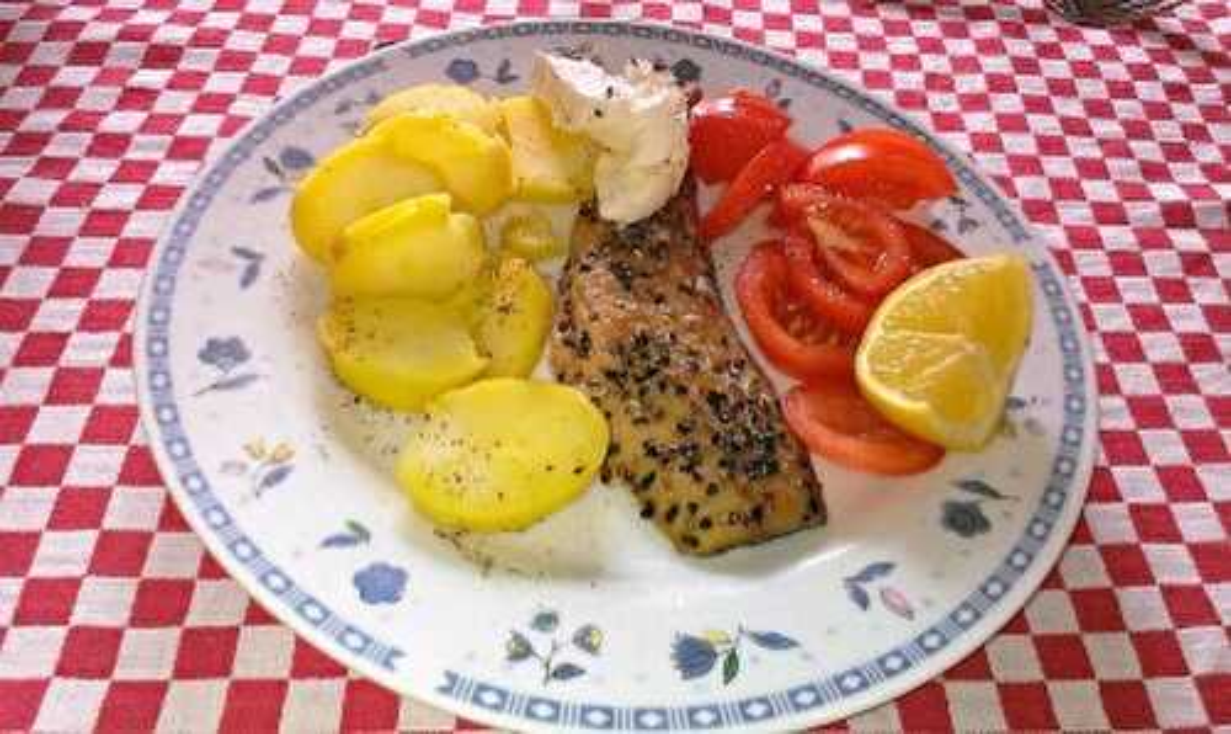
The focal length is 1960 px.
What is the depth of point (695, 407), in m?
0.532
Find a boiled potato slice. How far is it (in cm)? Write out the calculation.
Pixel: (503, 454)
Endpoints: (400, 481), (606, 424)
Apparent size = sqrt((606 - 400)^2 + (481 - 424)^2) = 214 px
Real size ≈ 5.5 cm
Depth = focal length * real size / apparent size = 1960 * 5.5 / 214 = 50.4 cm
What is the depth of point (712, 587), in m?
0.492
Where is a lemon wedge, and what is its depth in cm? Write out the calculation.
Pixel: (949, 348)
Endpoints: (899, 427), (1008, 254)
Apparent size = sqrt((1008 - 899)^2 + (427 - 254)^2) = 204 px
Real size ≈ 5.5 cm
Depth = focal length * real size / apparent size = 1960 * 5.5 / 204 = 52.8 cm
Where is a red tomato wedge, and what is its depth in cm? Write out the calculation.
Pixel: (853, 429)
Endpoints: (784, 397), (931, 466)
Apparent size = sqrt((931 - 784)^2 + (466 - 397)^2) = 162 px
Real size ≈ 4.4 cm
Depth = focal length * real size / apparent size = 1960 * 4.4 / 162 = 53.2 cm
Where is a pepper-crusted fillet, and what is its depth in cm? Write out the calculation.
Pixel: (680, 385)
Endpoints: (592, 213), (754, 538)
Apparent size = sqrt((754 - 592)^2 + (538 - 213)^2) = 363 px
Real size ≈ 9.9 cm
Depth = focal length * real size / apparent size = 1960 * 9.9 / 363 = 53.5 cm
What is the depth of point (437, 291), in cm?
54.4
